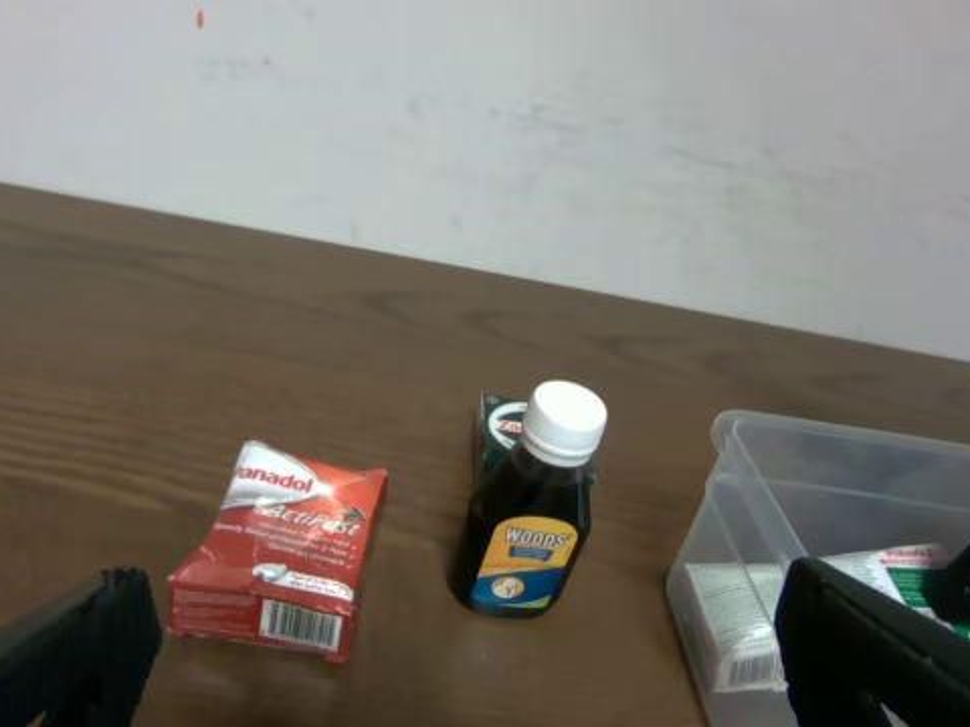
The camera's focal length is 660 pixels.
Estimate the distance between the fingertips and the red-and-white Panadol box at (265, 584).
A) 17.2 centimeters
B) 4.8 centimeters
C) 32.6 centimeters
D) 9.1 centimeters
A
Could you tell me how far to the left or right the dark bottle is from the fingers?
A) right: 3.0 centimeters
B) left: 3.0 centimeters
A
How far should the hand move laterally to line up with the container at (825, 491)?
A) left: 18.0 centimeters
B) right: 18.0 centimeters
B
would 30 centimeters of forward travel leave the gripper short of the dark bottle
A) Yes
B) No
B
remaining TCP advance to the container?
A) 8.6 centimeters
B) 39.6 centimeters
C) 18.4 centimeters
C
